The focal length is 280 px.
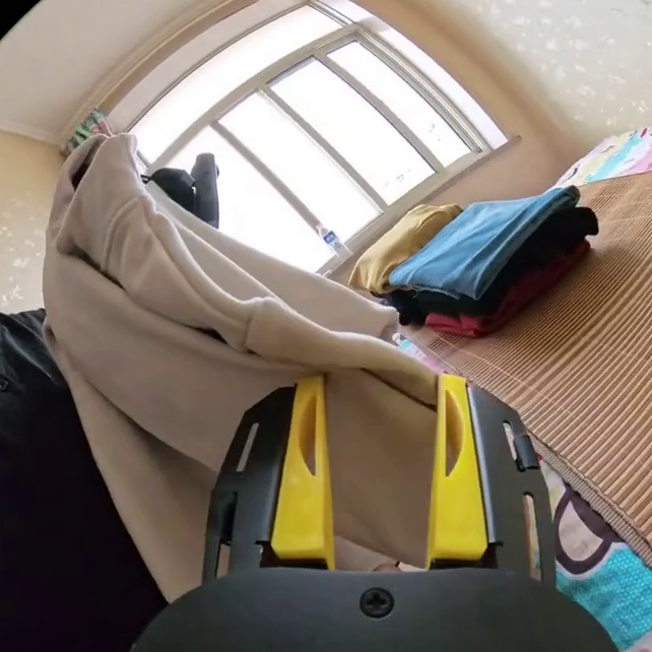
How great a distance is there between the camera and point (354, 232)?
1.817 metres

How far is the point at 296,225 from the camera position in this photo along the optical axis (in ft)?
6.151

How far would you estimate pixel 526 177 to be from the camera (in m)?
1.458

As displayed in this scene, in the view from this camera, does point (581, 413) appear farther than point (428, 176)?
No

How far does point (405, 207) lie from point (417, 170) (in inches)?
13.44

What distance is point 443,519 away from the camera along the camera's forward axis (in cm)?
5.3

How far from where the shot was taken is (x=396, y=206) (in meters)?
1.731

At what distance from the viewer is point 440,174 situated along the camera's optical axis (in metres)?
1.688

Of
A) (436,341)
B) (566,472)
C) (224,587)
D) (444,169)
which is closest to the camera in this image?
(224,587)

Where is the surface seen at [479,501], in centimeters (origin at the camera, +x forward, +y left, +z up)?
(5.5, -3.8, -4.3)

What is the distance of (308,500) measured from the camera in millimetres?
64

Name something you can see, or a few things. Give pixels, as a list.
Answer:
- window (315,140)
- cartoon-print quilt (640,638)

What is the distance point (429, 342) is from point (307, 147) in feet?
5.809

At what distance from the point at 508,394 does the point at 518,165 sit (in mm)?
1907

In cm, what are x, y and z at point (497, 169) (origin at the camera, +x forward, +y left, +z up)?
(151.6, -103.6, 107.5)

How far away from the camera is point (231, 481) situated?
0.238ft

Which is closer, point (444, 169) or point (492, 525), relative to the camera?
point (492, 525)

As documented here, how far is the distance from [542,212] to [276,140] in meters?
1.954
